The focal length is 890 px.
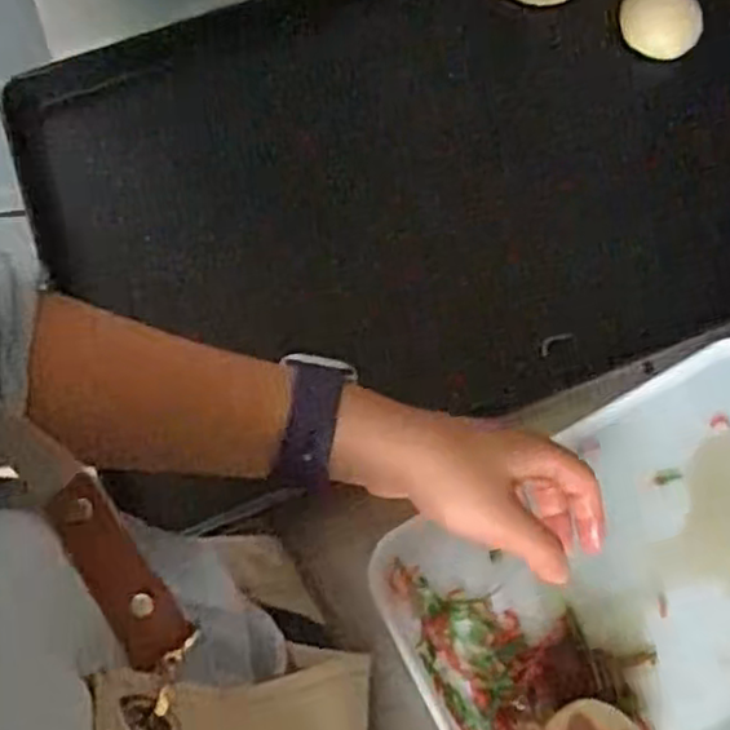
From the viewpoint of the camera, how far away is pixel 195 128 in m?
0.759

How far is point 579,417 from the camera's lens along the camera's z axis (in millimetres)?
610

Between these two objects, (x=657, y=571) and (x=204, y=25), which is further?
(x=204, y=25)

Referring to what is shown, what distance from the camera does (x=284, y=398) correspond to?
1.420ft

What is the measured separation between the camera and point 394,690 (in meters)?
0.574

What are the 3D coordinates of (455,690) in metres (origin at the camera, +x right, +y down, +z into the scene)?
(0.058, 0.203, 0.572)

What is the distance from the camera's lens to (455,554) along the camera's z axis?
0.584 meters

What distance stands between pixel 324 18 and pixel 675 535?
485 mm

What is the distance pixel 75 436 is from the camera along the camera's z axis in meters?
0.419

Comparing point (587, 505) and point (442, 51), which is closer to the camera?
point (587, 505)

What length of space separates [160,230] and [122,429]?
16.40 inches

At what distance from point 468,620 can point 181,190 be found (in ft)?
1.456

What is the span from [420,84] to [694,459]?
38.9cm

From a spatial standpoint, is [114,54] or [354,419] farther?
[114,54]

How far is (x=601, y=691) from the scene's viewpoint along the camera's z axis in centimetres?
56.2

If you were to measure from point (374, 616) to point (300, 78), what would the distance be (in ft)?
1.446

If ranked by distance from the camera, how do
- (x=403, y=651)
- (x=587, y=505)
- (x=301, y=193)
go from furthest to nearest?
(x=301, y=193) → (x=403, y=651) → (x=587, y=505)

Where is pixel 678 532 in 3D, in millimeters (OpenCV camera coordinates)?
(213, 114, 597)

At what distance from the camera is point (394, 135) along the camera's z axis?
0.780 m

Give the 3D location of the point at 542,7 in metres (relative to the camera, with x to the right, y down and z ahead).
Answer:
(0.149, -0.303, 0.718)

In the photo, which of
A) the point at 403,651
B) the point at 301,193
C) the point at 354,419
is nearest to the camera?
the point at 354,419

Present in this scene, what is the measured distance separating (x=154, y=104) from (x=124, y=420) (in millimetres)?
406

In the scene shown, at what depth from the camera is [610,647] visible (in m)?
0.570
